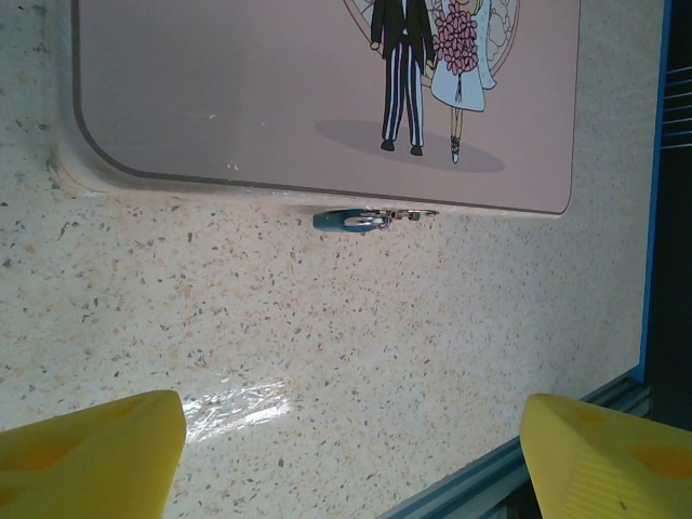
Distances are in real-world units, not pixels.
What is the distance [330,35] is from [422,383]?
24.0cm

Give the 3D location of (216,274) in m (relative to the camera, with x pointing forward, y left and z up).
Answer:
(0.199, 0.061, -0.007)

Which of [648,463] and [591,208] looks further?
[591,208]

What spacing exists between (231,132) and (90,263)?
9.6cm

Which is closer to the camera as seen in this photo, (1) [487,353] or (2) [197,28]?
(2) [197,28]

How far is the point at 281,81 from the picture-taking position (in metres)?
0.120

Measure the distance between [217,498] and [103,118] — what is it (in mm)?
189

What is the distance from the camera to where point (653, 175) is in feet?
2.022

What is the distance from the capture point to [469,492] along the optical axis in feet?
1.145

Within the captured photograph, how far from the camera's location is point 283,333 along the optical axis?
0.737 ft

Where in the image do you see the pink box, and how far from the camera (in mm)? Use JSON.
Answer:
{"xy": [270, 97], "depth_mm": 118}

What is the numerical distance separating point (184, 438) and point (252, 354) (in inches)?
4.68

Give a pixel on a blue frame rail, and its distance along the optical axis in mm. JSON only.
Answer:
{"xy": [509, 471], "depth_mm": 389}

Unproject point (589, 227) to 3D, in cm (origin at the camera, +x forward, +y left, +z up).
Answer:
(46.5, -27.2, 3.5)

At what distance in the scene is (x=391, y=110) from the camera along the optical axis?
147 millimetres

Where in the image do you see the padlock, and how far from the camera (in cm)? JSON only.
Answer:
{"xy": [346, 221], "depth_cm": 19.4}

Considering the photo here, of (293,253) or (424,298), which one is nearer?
(293,253)

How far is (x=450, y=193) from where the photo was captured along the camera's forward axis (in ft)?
0.558

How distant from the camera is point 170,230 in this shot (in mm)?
184

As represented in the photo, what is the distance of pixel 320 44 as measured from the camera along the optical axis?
0.127m
